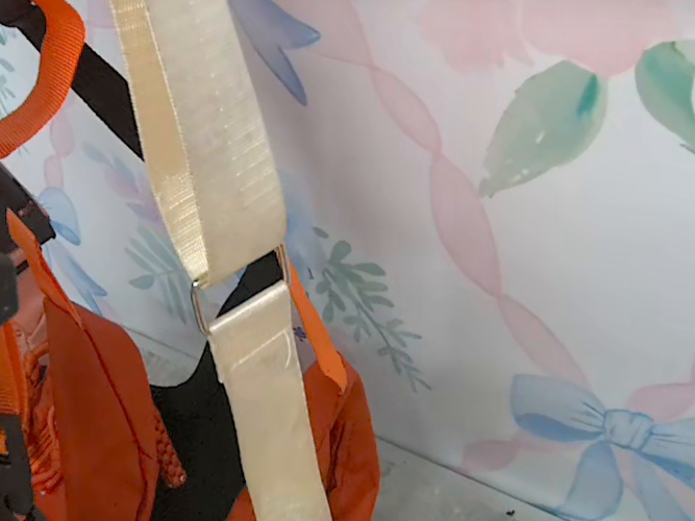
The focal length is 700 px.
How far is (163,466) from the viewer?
1.415ft

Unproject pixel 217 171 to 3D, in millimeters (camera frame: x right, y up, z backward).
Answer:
(-39, 24, -199)

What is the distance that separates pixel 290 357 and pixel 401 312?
0.847 feet

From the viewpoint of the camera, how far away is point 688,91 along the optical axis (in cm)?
35.3

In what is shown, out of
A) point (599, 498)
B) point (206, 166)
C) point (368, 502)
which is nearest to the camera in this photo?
point (206, 166)

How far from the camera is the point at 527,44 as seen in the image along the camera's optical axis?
376 millimetres

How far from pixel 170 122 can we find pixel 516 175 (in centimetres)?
27.0

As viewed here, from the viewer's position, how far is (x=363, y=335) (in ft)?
1.776

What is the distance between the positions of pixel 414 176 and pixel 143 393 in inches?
8.14

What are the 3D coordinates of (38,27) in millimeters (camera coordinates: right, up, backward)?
(-145, 101, -307)

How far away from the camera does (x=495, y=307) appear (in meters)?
0.470

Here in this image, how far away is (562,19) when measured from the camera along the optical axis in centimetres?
36.2

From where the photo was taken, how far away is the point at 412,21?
1.308 feet

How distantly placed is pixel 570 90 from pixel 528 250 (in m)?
0.096

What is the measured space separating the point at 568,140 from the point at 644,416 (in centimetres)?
17.3

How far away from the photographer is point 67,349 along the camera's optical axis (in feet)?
1.129

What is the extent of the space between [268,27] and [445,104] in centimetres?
12.4

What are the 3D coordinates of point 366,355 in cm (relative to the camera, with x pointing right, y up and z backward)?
(1.0, -6.9, -55.0)

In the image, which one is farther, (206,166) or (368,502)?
(368,502)

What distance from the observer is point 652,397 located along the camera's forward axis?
446 millimetres

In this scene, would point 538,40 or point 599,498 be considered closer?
point 538,40

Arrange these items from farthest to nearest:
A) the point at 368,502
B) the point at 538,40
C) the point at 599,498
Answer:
the point at 599,498, the point at 368,502, the point at 538,40
